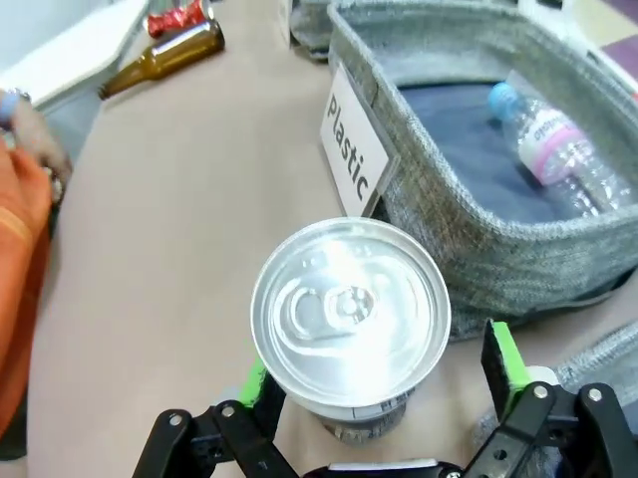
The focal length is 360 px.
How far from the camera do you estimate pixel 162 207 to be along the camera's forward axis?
30.3cm

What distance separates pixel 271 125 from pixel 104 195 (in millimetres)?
188

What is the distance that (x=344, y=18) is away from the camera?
0.290 metres

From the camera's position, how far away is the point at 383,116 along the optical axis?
192 millimetres

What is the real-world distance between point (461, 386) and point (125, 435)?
22.1 cm

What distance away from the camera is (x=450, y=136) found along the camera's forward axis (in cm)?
29.7

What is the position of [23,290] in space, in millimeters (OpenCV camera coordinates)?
(-260, 40, 241)

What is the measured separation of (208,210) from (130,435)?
188mm

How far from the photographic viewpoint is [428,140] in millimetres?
151

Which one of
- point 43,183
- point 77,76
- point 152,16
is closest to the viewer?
point 43,183

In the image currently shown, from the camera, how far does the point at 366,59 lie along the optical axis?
20.1 centimetres

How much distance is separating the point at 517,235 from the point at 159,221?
275 millimetres

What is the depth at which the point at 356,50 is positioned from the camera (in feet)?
0.701

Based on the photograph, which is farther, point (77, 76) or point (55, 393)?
point (77, 76)

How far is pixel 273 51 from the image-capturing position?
435 mm

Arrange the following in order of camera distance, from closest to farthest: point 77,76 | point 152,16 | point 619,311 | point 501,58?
point 619,311 < point 501,58 < point 152,16 < point 77,76

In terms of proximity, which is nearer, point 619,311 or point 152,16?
point 619,311

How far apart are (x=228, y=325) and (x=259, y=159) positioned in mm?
156

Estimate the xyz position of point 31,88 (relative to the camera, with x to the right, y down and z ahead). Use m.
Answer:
(-0.707, -0.385, 0.623)

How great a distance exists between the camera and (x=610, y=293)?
160mm

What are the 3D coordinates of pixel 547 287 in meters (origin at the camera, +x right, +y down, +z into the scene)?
(0.108, 0.020, 0.147)
